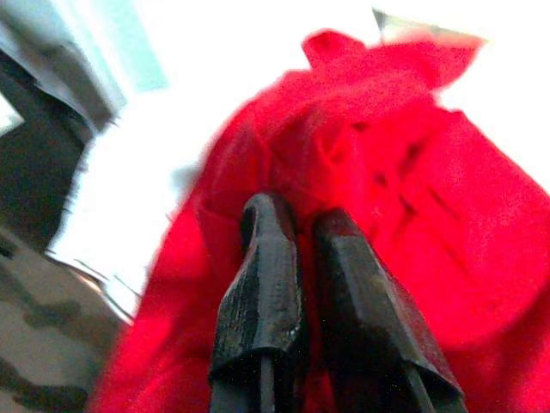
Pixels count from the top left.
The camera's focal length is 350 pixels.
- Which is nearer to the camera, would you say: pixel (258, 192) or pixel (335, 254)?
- pixel (335, 254)
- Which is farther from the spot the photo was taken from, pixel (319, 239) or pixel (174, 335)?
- pixel (174, 335)
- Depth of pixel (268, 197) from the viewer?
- 9.0 cm
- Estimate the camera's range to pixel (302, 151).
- 9.7 cm
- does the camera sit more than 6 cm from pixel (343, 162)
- yes
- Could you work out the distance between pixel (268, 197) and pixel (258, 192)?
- 1.4 cm
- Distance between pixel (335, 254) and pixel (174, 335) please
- 6.3 cm
